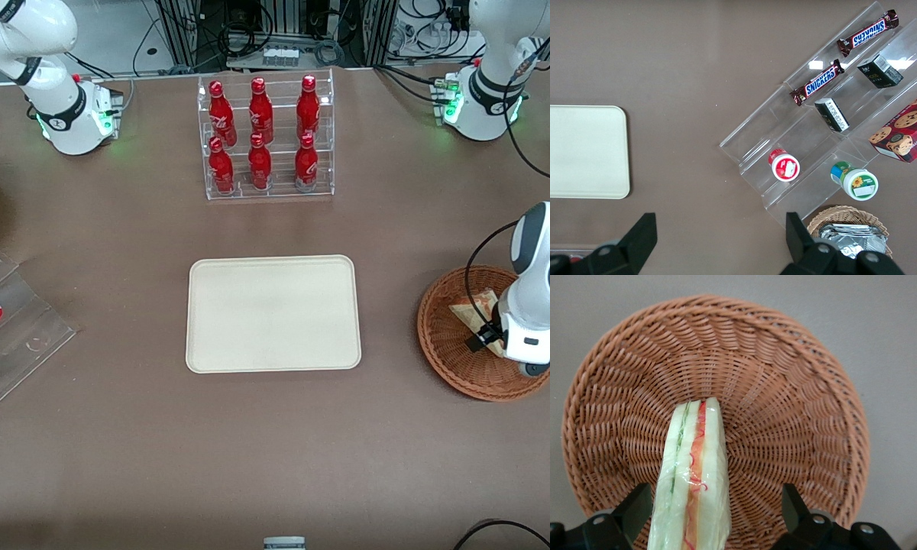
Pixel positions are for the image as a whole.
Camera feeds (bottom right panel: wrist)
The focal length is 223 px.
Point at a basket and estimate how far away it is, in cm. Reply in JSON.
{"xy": [791, 418], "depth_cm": 23.2}
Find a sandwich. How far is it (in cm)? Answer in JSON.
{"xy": [692, 481], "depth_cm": 17.6}
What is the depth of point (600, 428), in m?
0.24
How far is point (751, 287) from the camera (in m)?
0.23
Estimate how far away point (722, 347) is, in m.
0.23
